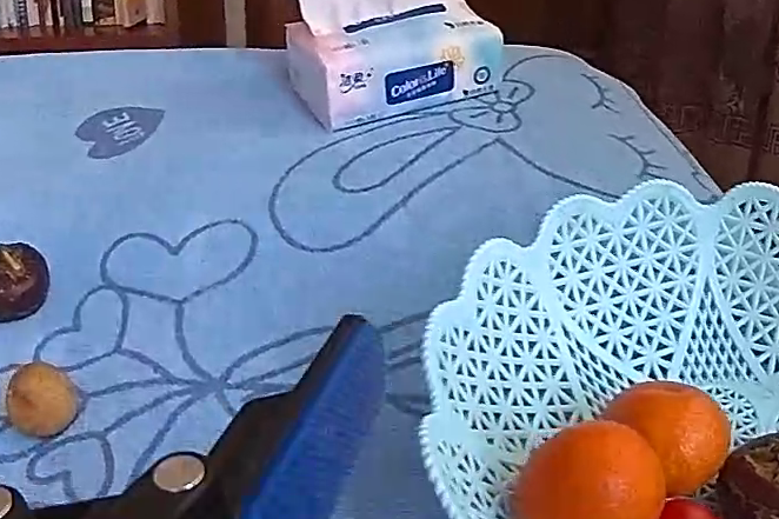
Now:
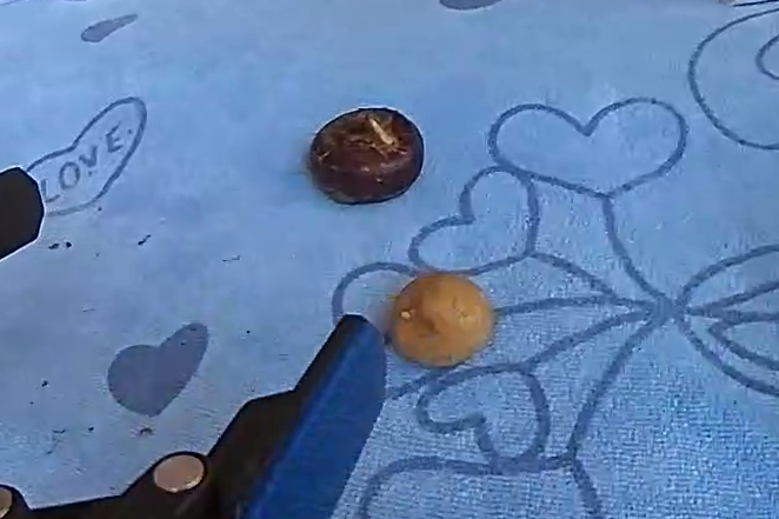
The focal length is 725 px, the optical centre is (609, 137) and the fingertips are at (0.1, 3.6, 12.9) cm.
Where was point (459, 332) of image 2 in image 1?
[54, 411]
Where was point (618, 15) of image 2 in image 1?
[226, 151]
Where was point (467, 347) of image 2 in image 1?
[62, 422]
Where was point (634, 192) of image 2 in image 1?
[203, 296]
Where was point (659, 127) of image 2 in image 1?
[234, 243]
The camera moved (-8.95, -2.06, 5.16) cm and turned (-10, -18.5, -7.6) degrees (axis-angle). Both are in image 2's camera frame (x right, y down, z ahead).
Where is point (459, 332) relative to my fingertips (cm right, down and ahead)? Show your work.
In image 1: (54, 411)
Lens distortion: too large to triangulate
Depth ≈ 18.6 cm
Right of the camera ≈ -4.0 cm
Down from the camera ≈ 5.2 cm
Offset = (right, down, depth) - fingertips = (-4.0, 5.2, 18.6) - (0.1, 3.6, 12.9) = (-4.1, 1.6, 5.7) cm
Between the fingers? no
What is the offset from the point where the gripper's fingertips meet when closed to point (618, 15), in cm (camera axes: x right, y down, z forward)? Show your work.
In image 1: (226, 151)
Lens distortion: too large to triangulate
Depth ≈ 36.6 cm
Right of the camera = (x - centre x) * depth / focal length = (618 - 609) * 36.6 / 725 = 0.5 cm
Down from the camera = (y - centre y) * depth / focal length = (15 - 137) * 36.6 / 725 = -6.2 cm
Offset = (right, down, depth) - fingertips = (0.5, -6.2, 36.6) - (0.1, 3.6, 12.9) = (0.4, -9.8, 23.7) cm
Between the fingers? no
